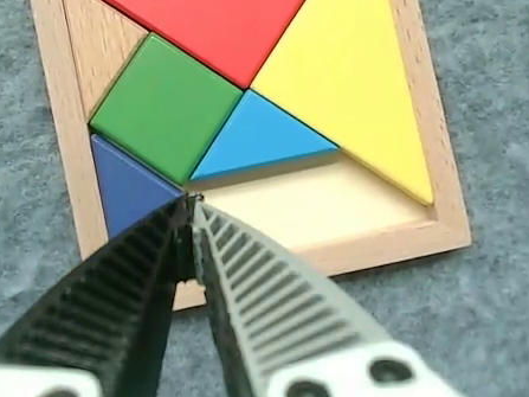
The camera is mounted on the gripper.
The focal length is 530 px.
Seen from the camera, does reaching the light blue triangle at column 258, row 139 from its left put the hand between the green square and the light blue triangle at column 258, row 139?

yes

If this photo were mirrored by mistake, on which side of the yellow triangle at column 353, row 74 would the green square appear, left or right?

right

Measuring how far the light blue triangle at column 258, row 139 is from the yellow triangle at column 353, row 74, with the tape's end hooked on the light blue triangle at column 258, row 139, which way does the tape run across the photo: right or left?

right

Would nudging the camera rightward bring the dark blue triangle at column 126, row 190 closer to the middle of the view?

no

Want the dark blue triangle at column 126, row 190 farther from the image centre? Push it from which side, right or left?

right

